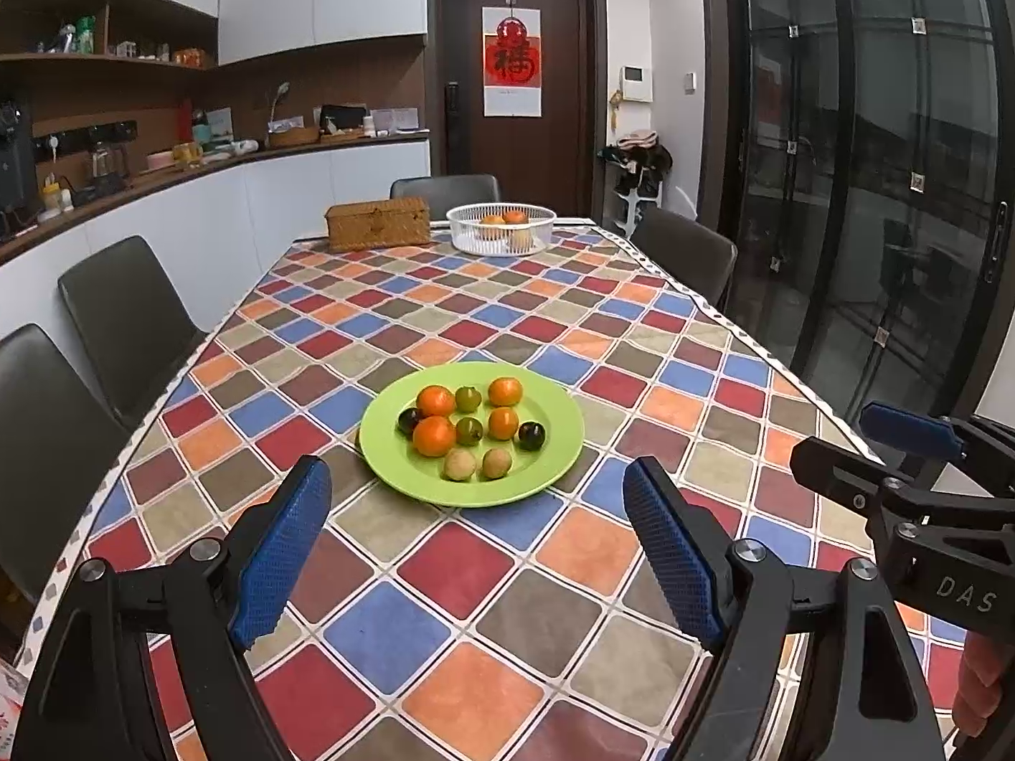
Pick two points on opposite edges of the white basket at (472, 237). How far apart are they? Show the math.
Real span ≈ 22.9 cm
Opposite edges: (450, 229), (552, 229)
Apparent span = 552 − 450 = 102 px
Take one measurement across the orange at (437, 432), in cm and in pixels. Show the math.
Real span ≈ 4.0 cm
Opposite edges: (418, 452), (449, 421)
Apparent span = √((449 − 418)² + (452 − 421)²) = 44 px
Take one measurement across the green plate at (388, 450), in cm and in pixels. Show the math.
Real span ≈ 21.6 cm
Opposite edges: (359, 434), (583, 434)
Apparent span = 583 − 359 = 224 px
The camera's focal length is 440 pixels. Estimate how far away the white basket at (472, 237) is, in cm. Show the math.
Depth = focal length × real span ÷ apparent span = 440 × 22.9 ÷ 102 = 98.8 cm
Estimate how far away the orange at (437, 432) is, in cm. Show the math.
Depth = focal length × real span ÷ apparent span = 440 × 4.0 ÷ 44 = 40.0 cm
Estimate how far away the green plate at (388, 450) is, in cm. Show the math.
Depth = focal length × real span ÷ apparent span = 440 × 21.6 ÷ 224 = 42.4 cm
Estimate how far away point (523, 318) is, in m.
0.681
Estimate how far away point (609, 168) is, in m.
2.257
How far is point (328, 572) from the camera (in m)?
0.294
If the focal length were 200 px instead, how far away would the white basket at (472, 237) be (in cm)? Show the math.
Depth = focal length × real span ÷ apparent span = 200 × 22.9 ÷ 102 = 44.9 cm
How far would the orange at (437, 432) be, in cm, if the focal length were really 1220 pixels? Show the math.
Depth = focal length × real span ÷ apparent span = 1220 × 4.0 ÷ 44 = 110.9 cm
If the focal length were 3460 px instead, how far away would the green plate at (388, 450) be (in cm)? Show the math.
Depth = focal length × real span ÷ apparent span = 3460 × 21.6 ÷ 224 = 333.6 cm
